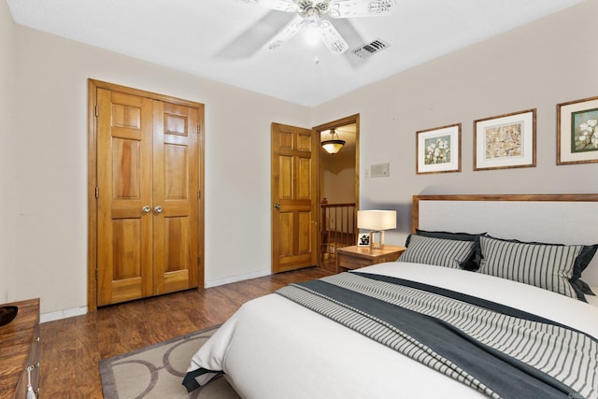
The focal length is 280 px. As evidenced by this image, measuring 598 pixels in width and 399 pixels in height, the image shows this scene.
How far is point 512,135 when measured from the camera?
7.98ft

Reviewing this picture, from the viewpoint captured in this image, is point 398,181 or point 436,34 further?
point 398,181

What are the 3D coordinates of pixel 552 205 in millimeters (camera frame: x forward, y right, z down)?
(2139, 1958, 43)

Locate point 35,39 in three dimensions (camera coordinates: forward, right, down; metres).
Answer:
(2.48, -2.35, -1.43)

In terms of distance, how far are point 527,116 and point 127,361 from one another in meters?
3.63

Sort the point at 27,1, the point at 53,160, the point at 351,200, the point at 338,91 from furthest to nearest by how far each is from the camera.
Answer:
1. the point at 351,200
2. the point at 338,91
3. the point at 53,160
4. the point at 27,1

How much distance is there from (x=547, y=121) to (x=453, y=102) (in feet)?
2.64

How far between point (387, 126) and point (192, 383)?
3.18 metres

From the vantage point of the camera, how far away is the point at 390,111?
11.1 ft

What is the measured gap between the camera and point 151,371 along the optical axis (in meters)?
1.81

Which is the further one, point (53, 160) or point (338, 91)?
point (338, 91)

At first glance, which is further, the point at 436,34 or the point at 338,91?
the point at 338,91

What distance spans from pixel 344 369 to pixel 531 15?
9.92ft

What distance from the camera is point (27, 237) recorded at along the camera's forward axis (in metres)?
2.43

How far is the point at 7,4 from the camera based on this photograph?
7.07 ft

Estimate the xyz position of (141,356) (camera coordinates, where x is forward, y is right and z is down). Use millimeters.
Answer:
(1974, -1121, 1118)

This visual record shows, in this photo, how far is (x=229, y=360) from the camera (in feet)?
4.76

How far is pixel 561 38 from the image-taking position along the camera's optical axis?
2182 millimetres

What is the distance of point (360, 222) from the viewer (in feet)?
10.4

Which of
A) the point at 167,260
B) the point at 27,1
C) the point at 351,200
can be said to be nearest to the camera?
the point at 27,1

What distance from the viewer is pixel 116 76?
2873 millimetres

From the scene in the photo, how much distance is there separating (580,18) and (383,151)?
191 cm

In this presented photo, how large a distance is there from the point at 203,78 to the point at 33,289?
276 centimetres
